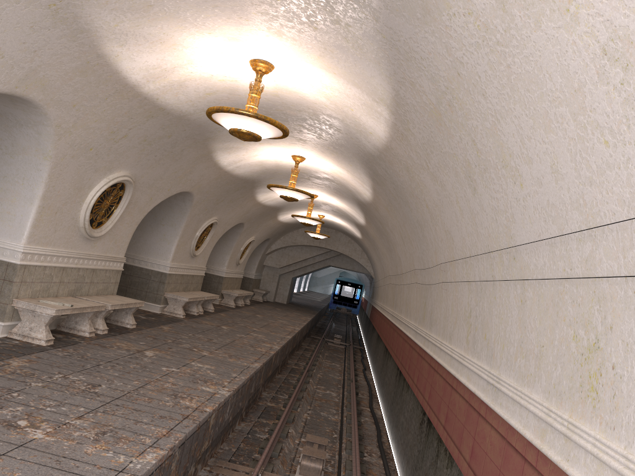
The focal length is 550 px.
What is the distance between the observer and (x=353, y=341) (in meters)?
26.8

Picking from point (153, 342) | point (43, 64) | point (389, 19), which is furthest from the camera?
point (153, 342)

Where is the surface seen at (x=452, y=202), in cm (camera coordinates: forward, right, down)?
(562, 138, -36)

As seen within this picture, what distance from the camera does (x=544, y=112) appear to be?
9.50 feet

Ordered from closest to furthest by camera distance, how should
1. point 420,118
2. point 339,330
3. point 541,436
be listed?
point 541,436, point 420,118, point 339,330

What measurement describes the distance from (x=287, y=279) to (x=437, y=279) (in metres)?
20.9

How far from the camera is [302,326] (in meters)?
17.7

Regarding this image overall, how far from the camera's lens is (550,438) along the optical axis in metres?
3.06

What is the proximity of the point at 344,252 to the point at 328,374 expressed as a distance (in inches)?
373

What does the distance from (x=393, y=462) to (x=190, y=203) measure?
7.09 meters

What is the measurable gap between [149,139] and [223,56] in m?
2.60

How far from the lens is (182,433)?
503 centimetres

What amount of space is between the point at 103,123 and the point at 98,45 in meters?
1.71

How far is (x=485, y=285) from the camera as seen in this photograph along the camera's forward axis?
4.91 m

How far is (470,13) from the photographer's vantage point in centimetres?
311

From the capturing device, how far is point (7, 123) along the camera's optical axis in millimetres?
6700

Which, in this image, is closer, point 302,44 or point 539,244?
point 539,244

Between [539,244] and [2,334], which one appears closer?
[539,244]

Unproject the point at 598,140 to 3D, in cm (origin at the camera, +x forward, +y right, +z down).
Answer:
(246, 126, -44)

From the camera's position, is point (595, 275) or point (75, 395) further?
point (75, 395)

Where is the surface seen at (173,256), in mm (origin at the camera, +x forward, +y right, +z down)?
(13350, -3485, 444)

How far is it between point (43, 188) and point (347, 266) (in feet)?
70.4

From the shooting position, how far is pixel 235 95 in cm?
787
